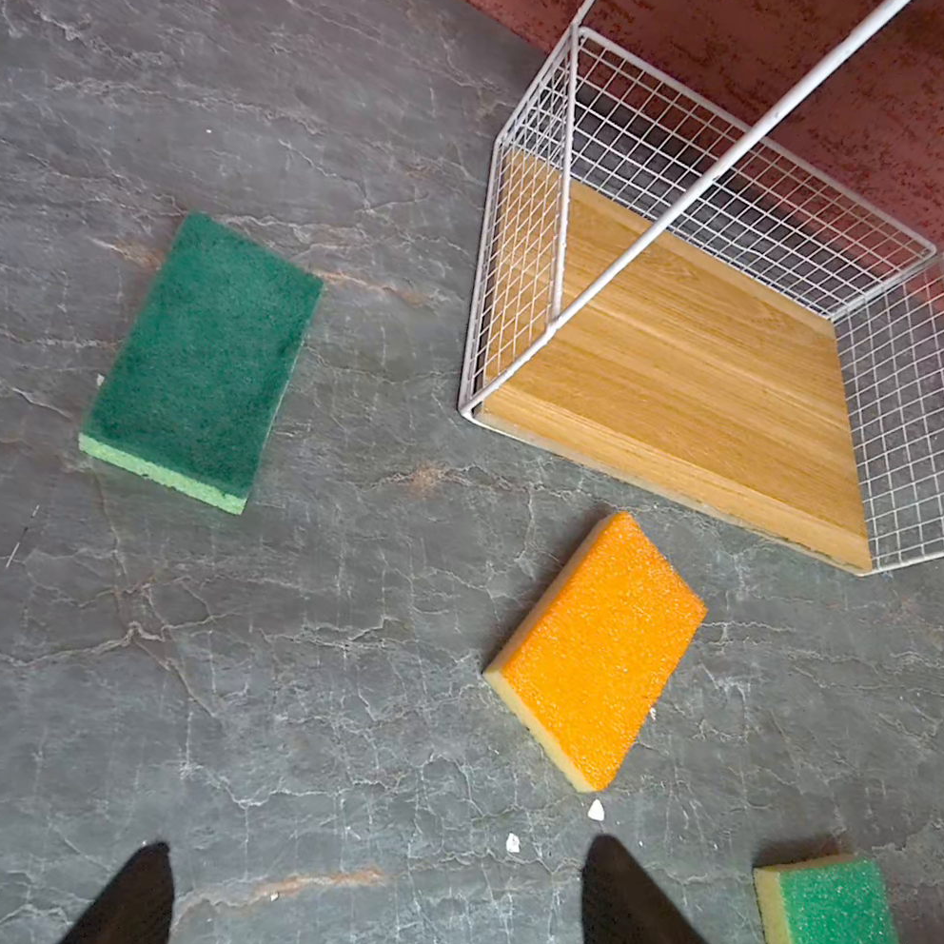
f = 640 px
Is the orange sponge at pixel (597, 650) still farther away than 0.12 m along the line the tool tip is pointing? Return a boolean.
true

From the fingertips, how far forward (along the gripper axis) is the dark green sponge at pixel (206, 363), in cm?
about 21.1 cm

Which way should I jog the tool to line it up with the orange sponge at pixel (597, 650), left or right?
right

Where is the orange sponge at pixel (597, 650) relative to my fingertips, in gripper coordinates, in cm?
right: 10.7 cm, then down: 10.5 cm, then forward: 18.3 cm

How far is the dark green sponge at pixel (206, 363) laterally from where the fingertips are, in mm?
left: 69 mm

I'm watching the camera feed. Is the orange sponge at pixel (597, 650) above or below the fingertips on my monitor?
above

